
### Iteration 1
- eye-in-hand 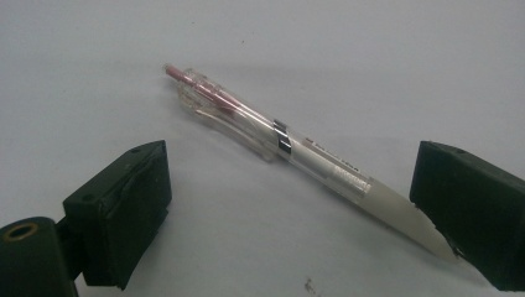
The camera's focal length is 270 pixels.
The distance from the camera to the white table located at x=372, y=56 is 6 inches.
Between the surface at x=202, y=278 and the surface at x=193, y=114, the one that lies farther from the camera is the surface at x=193, y=114.
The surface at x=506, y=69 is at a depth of 6 inches.
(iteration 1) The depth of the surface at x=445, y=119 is 5 inches.
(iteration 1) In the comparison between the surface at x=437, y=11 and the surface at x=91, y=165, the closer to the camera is the surface at x=91, y=165.

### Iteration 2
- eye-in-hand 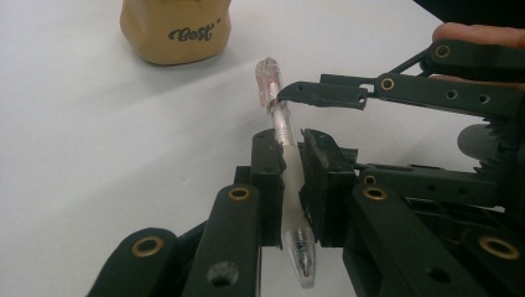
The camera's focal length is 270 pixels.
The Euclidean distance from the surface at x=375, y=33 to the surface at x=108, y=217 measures 13 inches.
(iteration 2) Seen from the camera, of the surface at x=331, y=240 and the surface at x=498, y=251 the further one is the surface at x=331, y=240.
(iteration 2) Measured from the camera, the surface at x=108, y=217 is 6 inches away.
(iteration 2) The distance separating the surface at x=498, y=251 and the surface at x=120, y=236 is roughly 6 inches.
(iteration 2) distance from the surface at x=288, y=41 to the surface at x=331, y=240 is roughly 9 inches
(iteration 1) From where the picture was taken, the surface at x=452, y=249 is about 4 inches away.
